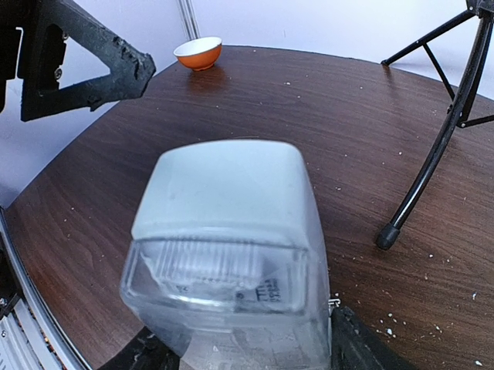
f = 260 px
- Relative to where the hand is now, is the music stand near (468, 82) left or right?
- right
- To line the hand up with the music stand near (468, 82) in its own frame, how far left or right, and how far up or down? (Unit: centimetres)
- 22.4 centimetres to the right / 10.7 centimetres up
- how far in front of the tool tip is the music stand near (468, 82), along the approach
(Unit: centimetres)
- roughly 15.3 centimetres
